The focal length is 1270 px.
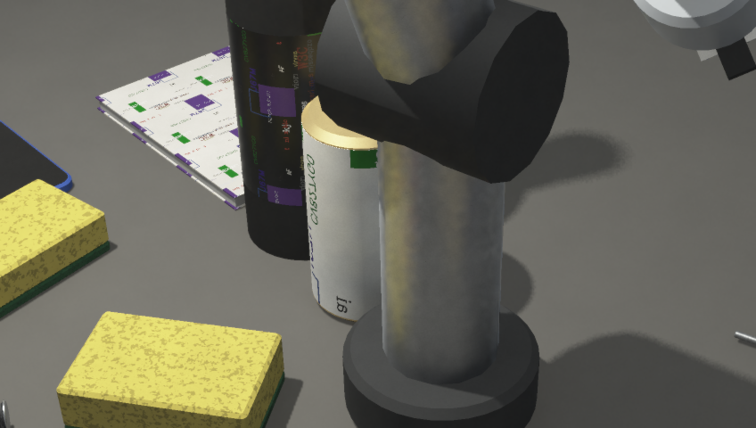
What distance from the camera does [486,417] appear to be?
2.010ft

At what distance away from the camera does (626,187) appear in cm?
82.3

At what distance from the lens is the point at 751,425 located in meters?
0.644

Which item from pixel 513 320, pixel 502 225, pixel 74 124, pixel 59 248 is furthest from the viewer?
pixel 74 124

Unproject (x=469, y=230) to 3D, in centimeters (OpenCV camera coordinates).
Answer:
(4.1, 0.7, 57.3)

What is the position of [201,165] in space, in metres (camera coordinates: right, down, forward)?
(-0.116, -0.032, 0.838)

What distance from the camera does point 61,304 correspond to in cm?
73.7

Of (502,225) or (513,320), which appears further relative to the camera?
(513,320)

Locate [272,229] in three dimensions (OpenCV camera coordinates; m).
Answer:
(-0.063, 0.009, 0.760)

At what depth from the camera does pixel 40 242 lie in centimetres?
73.8

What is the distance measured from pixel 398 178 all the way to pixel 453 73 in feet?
0.229

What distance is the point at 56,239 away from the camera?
74.2 cm

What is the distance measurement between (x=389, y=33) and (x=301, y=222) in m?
0.266

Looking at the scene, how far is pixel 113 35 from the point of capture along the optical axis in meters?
1.018

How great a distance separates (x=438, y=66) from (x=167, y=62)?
0.504m

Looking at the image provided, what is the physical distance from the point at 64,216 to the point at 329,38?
0.931 feet

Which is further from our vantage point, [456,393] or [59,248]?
[59,248]

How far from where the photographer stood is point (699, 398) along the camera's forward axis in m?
0.661

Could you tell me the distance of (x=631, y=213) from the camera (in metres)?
0.799

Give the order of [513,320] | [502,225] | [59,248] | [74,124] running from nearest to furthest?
[502,225]
[513,320]
[59,248]
[74,124]

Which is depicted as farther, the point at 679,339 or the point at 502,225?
the point at 679,339

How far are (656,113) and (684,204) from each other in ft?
0.372

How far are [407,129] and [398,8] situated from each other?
0.064m
